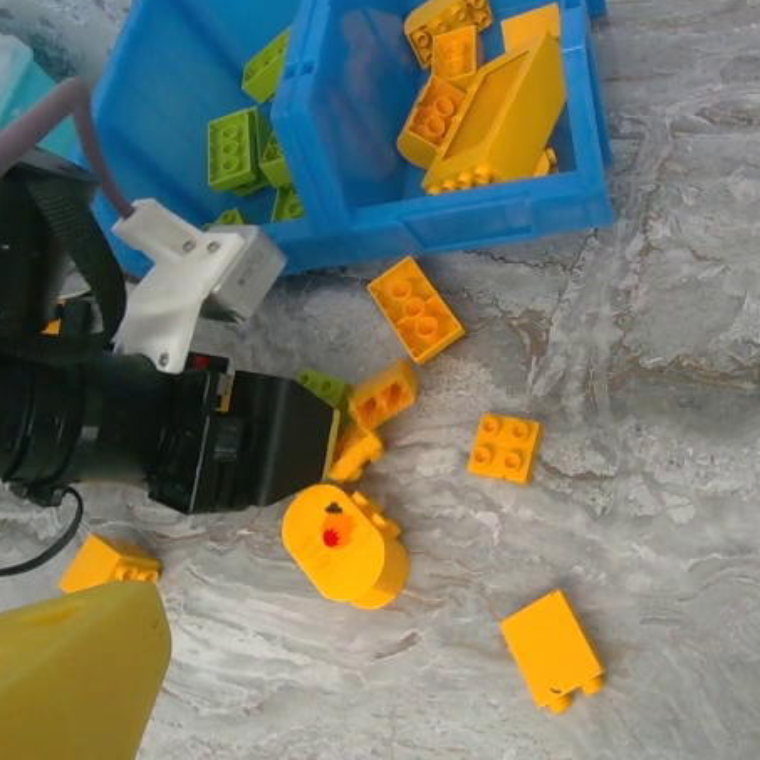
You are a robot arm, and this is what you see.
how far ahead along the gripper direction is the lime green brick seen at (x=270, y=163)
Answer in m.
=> 0.382 m
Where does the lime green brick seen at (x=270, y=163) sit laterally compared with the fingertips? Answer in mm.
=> left: 140 mm
